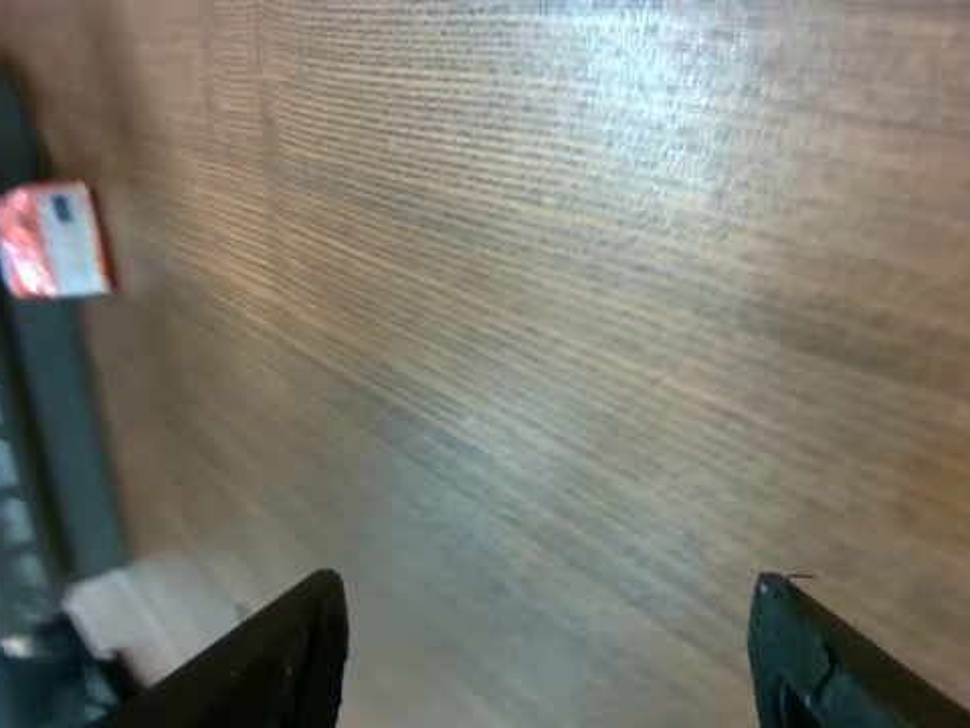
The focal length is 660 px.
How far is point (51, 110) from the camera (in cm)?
32.5
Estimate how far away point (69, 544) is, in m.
0.404
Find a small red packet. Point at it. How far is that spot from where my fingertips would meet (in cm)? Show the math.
Where the fingertips would meet: at (546, 603), depth: about 9.5 cm
Small red packet: at (49, 241), depth: about 29.9 cm
Ahead = object depth - fingertip depth = 29.9 - 9.5 = 20.4 cm
Right of the fingertips: about -22.9 cm
Down from the fingertips: about -9.0 cm
Distance = sqrt(ahead^2 + right^2 + down^2) = sqrt(20.4^2 + (-22.9)^2 + (-9.0)^2) = 32.0 cm
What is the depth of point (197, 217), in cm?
24.5
